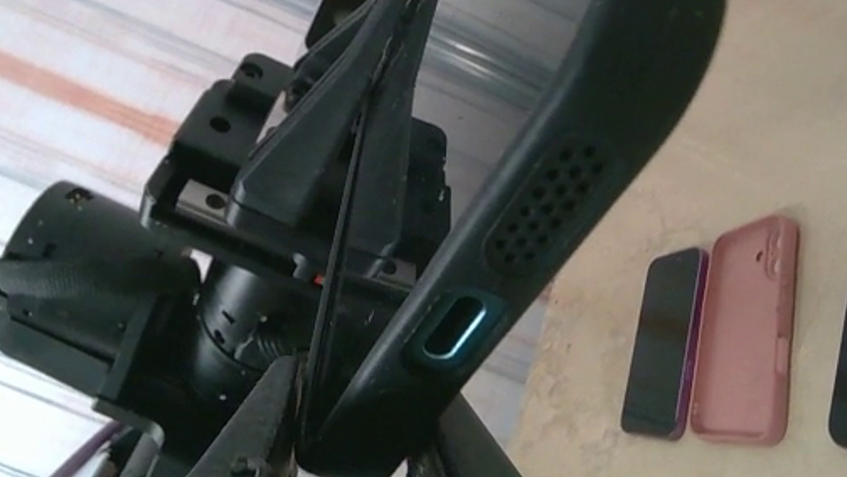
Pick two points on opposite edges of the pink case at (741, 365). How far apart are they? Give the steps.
Actual size: about 15.2 cm
Edges: (737, 443), (751, 222)
Size in pixels = sqrt((751 - 737)^2 + (443 - 222)^2) = 221 px
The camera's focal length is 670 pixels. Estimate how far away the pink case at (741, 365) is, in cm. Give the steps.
Distance from the camera = focal length * actual size / size in pixels = 670 * 15.2 / 221 = 46.1 cm
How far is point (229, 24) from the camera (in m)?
0.859
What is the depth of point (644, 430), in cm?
49.4
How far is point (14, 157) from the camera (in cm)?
78.0
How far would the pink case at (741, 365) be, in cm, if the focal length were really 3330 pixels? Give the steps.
Distance from the camera = focal length * actual size / size in pixels = 3330 * 15.2 / 221 = 229.0 cm
